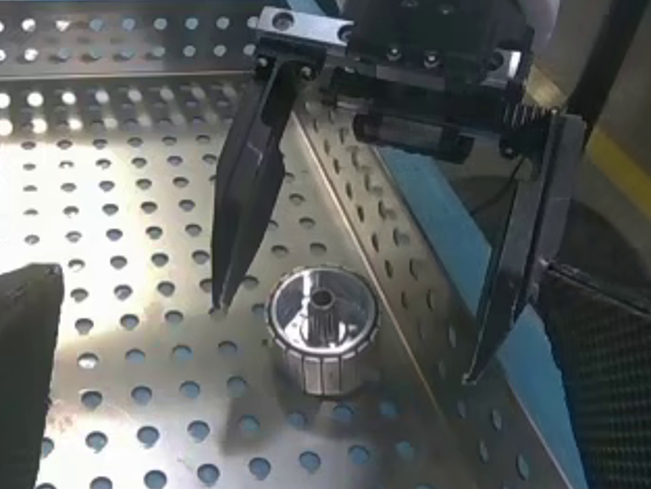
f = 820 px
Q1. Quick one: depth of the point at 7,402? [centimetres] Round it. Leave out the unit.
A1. 8

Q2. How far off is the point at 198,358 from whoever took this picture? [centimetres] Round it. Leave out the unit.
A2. 26

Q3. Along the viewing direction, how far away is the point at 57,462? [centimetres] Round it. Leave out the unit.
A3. 22

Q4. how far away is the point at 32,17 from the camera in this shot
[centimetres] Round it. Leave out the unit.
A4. 37

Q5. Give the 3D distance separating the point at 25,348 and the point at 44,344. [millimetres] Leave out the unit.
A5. 7

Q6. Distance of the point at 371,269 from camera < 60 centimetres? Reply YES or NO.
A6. YES

